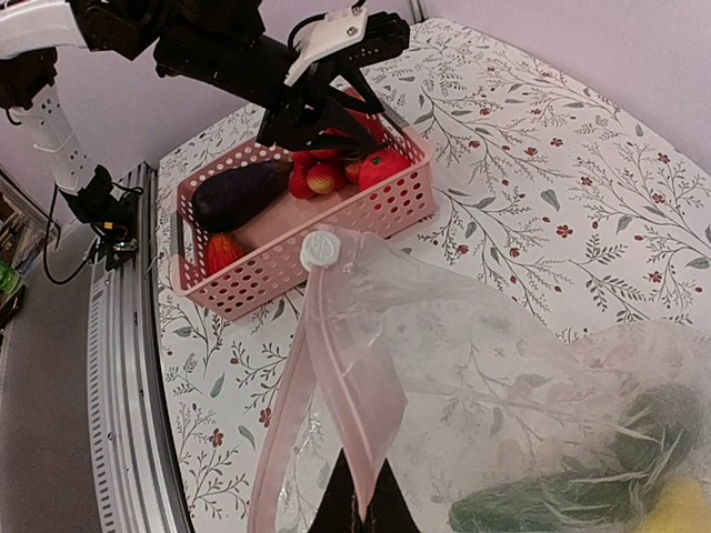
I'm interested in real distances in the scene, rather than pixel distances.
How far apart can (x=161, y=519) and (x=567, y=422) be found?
402 millimetres

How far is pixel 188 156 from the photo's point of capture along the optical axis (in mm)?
684

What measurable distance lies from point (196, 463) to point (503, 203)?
1.406 ft

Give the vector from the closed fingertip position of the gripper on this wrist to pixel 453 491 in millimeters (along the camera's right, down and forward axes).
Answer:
(73, 124, 157)

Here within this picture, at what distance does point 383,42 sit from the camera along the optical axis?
8.93 inches

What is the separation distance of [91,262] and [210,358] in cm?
41.1

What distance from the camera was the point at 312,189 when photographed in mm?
428

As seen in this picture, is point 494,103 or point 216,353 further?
point 494,103

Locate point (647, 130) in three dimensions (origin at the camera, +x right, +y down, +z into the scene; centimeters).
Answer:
(38.6, -17.7, 37.9)

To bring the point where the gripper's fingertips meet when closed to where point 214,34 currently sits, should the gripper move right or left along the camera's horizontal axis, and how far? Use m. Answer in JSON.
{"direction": "left", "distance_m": 0.105}

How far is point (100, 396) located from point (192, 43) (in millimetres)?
454

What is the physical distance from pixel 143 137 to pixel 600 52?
0.882 metres

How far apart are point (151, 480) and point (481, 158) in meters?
0.540

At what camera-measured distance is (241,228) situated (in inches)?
19.38

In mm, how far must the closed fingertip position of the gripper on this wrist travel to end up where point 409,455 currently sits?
207

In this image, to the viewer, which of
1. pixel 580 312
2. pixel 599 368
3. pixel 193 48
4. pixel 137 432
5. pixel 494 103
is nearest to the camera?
pixel 193 48

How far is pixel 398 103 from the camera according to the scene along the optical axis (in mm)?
555

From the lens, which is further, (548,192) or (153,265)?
(153,265)

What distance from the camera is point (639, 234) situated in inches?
12.39

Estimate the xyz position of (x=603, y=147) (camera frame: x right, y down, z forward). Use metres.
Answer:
(0.308, -0.146, 0.388)

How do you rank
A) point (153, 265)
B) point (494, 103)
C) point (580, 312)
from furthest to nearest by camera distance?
point (153, 265) > point (494, 103) > point (580, 312)

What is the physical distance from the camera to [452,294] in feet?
1.129

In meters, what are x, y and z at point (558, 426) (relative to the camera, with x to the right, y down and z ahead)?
(0.157, 0.128, 0.249)

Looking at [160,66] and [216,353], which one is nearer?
[160,66]

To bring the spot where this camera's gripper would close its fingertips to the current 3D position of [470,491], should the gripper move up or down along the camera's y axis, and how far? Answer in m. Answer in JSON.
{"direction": "down", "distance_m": 0.123}

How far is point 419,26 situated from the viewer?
714 millimetres

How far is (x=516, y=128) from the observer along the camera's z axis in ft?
1.469
